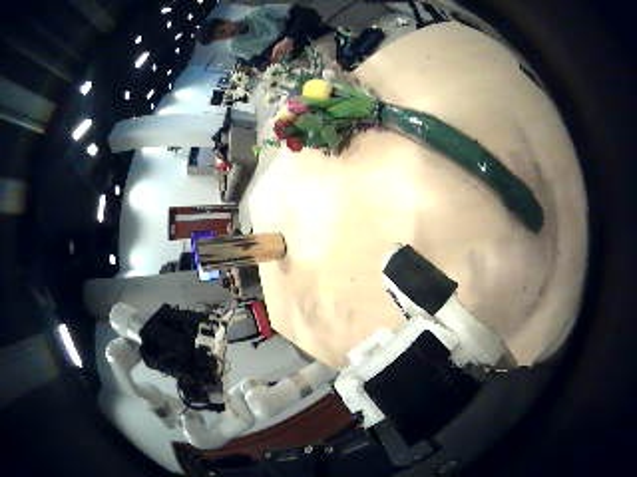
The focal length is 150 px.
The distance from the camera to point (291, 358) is 183 centimetres.
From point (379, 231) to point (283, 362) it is 242 centimetres.
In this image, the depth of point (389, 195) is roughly 24 centimetres.
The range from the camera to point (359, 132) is 27 centimetres.
